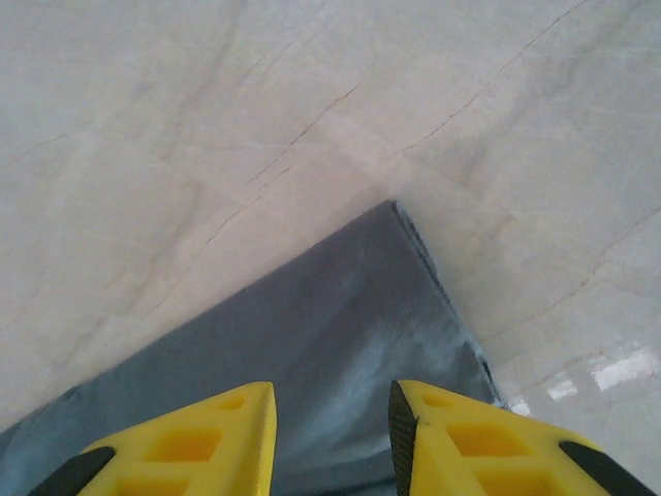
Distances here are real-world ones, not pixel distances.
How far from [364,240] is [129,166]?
0.124m

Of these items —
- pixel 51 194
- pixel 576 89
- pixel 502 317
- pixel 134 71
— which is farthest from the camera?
pixel 51 194

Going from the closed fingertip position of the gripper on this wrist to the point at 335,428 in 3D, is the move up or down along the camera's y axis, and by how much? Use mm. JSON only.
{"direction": "down", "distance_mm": 47}

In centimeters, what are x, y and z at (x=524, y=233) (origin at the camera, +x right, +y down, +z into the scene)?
(7.8, -0.6, 15.9)

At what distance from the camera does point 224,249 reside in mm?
197

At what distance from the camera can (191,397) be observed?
214 mm

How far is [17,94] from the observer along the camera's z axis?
8.38 inches

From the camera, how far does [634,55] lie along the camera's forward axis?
0.456ft

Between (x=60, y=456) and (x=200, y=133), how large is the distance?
0.208m

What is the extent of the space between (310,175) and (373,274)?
51mm

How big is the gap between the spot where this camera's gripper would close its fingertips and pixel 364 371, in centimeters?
8.8

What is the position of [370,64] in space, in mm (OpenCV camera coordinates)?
(18, -74, 163)

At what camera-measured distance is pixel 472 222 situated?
6.44 inches

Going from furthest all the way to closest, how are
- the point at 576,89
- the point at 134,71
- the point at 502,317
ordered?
the point at 134,71 → the point at 502,317 → the point at 576,89

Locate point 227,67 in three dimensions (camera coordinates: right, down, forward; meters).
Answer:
(-0.043, -0.081, 0.179)

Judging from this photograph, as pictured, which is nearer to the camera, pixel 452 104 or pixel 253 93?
pixel 452 104

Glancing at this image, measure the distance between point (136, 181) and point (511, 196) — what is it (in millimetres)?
174

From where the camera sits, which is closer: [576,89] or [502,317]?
[576,89]

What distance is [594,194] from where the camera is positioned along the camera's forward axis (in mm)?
150

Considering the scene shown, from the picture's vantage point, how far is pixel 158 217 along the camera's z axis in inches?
8.01

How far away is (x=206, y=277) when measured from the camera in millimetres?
202

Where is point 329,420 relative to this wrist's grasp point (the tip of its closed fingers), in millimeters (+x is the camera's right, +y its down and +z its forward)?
(0, 43, 92)

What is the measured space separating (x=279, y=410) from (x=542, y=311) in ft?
0.412

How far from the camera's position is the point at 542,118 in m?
0.150

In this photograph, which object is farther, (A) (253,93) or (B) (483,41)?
(A) (253,93)

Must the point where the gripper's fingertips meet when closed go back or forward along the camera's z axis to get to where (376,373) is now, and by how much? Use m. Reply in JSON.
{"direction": "forward", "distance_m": 0.084}

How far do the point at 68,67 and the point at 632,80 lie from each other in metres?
0.246
